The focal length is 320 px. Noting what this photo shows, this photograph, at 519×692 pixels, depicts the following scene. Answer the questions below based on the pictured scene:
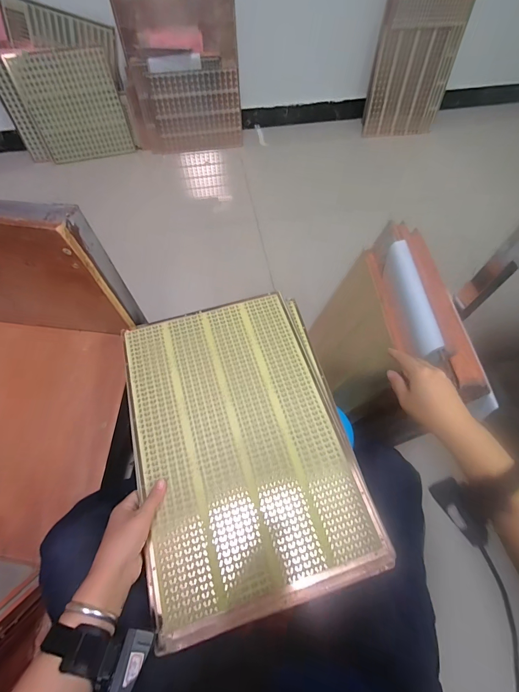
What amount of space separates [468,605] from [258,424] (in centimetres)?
44.2

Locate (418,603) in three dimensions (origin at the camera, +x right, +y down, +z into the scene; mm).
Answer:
(210, 341, 423)

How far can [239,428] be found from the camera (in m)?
0.484

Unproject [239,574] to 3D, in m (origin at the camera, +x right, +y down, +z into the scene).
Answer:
(-0.025, 0.288, 0.402)

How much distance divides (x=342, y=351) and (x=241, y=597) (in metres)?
0.521

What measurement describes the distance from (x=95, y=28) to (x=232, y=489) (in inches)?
65.25

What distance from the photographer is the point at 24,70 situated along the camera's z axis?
1200 mm

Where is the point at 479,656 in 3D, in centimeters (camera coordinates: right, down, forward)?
(33.0, 46.5, 47.8)

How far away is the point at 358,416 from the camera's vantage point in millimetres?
678

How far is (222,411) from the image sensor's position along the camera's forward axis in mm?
498

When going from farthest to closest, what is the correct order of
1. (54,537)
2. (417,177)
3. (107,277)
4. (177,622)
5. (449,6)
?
(417,177)
(449,6)
(107,277)
(54,537)
(177,622)

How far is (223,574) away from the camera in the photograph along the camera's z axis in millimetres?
401

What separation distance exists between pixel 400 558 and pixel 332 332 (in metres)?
0.464

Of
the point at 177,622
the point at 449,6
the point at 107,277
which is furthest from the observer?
the point at 449,6

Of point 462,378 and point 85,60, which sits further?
point 85,60

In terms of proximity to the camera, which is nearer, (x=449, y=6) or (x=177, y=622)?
(x=177, y=622)

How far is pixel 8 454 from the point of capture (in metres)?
0.550

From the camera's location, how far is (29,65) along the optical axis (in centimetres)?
120.4

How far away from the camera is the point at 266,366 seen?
530 millimetres

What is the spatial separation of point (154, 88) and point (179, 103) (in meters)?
0.105

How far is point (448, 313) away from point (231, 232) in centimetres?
168.1

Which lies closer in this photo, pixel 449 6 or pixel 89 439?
pixel 89 439

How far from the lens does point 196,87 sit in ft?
4.263
